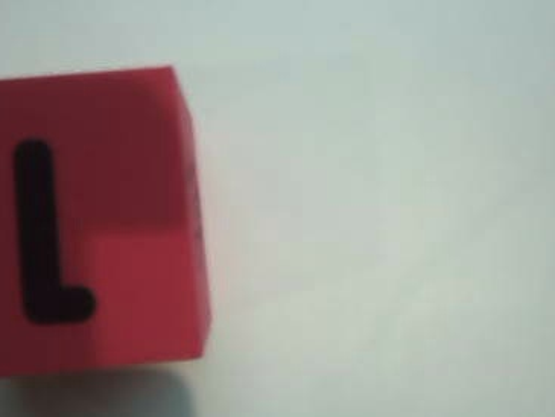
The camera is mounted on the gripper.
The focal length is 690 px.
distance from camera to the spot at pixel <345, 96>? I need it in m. 0.167 meters
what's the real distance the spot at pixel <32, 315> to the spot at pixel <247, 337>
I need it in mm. 61 millimeters
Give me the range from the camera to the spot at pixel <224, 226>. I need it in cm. 16.4 centimeters
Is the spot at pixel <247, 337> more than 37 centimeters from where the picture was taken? No
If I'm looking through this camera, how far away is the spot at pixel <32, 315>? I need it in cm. 11.3 centimeters
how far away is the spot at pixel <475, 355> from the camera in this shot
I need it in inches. 6.5 inches
